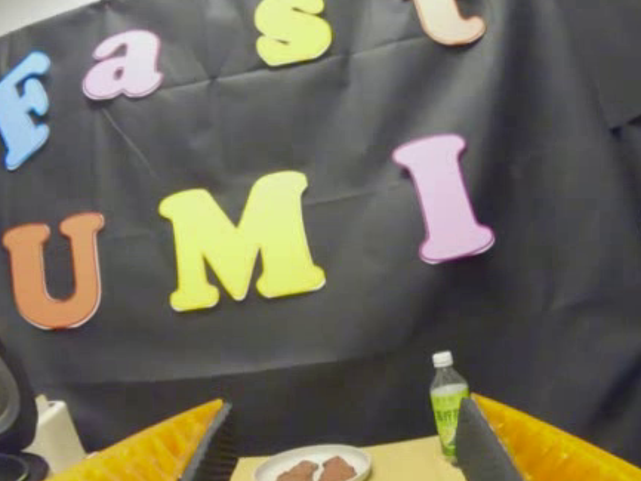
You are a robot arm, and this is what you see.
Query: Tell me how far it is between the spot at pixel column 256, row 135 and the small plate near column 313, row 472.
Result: 32.0 inches
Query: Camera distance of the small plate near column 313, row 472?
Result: 28.3 inches
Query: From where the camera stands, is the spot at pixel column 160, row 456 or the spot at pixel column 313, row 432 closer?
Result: the spot at pixel column 160, row 456
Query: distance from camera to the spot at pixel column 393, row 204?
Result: 39.3 inches
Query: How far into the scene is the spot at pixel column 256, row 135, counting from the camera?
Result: 42.1 inches
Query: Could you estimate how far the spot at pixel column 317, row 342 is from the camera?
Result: 38.7 inches
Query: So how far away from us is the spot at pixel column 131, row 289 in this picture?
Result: 40.3 inches
